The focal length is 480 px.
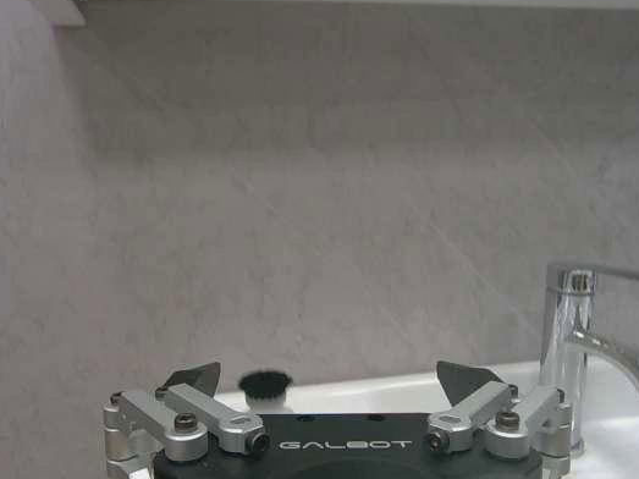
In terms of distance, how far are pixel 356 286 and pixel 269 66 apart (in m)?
0.236

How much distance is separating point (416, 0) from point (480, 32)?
0.084 meters

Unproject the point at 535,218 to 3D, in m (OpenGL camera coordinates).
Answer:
(0.237, 0.023, -0.536)

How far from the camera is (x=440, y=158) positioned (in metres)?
0.512

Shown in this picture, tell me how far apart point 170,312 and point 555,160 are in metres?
0.440

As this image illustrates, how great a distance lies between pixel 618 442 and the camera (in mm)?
486

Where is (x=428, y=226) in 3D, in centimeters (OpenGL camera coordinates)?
(11.5, 1.3, -51.4)

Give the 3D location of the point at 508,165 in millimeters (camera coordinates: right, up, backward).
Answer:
(203, 79, -526)

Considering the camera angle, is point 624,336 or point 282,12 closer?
point 282,12

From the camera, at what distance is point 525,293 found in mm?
541

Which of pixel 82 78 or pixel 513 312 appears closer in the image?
pixel 82 78

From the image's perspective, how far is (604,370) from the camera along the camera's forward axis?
545 millimetres

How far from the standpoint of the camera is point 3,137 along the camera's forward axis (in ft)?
1.427

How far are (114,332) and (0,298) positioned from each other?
0.109m

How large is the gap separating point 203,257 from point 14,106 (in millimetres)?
219

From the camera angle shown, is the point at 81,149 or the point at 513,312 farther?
the point at 513,312

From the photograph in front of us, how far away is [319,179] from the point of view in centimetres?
49.0

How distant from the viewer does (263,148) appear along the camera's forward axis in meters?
0.478

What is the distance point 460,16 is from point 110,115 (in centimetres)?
36.2

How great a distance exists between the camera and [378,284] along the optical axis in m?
0.508

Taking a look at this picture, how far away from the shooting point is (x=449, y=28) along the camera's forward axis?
1.654 ft
